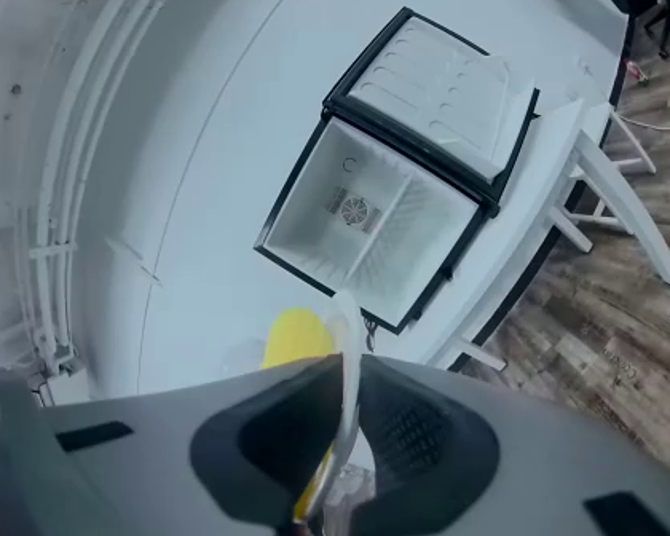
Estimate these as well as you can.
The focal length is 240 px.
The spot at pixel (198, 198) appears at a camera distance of 136.3 centimetres.
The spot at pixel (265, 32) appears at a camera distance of 102.3 centimetres.
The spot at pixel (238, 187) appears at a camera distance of 130.4 centimetres.
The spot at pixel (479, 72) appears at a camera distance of 43.1 centimetres.
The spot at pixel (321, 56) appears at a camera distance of 102.3 centimetres.
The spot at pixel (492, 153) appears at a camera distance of 44.6 centimetres.
